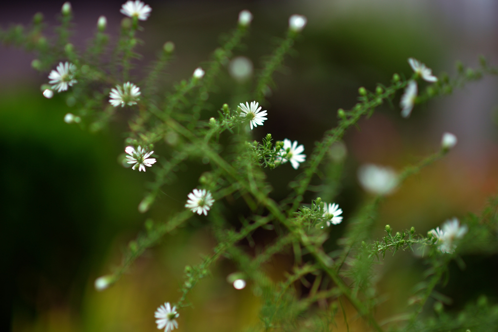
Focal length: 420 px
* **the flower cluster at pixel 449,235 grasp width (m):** 0.015
